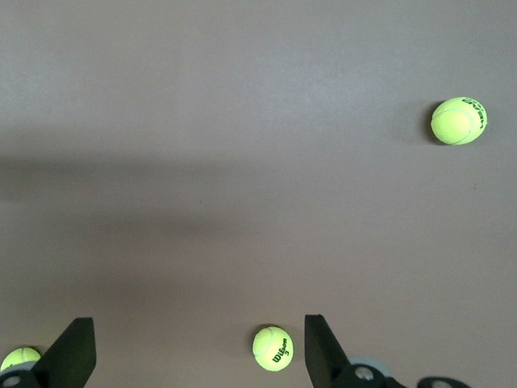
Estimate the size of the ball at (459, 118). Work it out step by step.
Actual size ~ 6.5 cm
Edges: (459, 97), (459, 144)
Apparent size = 144 - 97 = 47 px
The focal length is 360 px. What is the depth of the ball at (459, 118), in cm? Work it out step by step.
Distance from the camera = focal length * actual size / apparent size = 360 * 6.5 / 47 = 49.8 cm
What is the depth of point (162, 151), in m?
0.589
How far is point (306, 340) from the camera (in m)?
0.158
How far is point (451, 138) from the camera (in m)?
0.500
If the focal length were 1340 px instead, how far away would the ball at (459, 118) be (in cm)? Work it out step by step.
Distance from the camera = focal length * actual size / apparent size = 1340 * 6.5 / 47 = 185.3 cm
